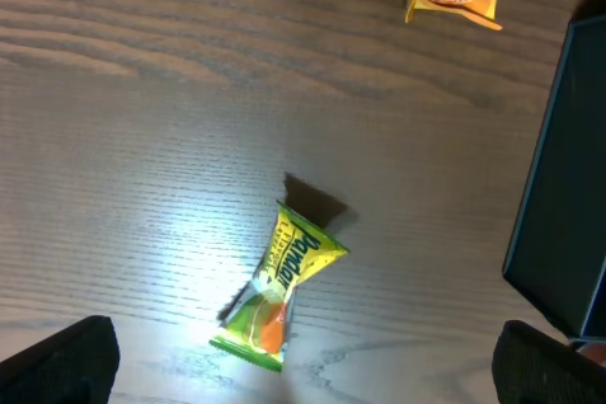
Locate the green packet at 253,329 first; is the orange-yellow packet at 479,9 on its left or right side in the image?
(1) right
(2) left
1
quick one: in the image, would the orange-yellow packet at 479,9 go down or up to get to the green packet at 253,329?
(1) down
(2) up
1
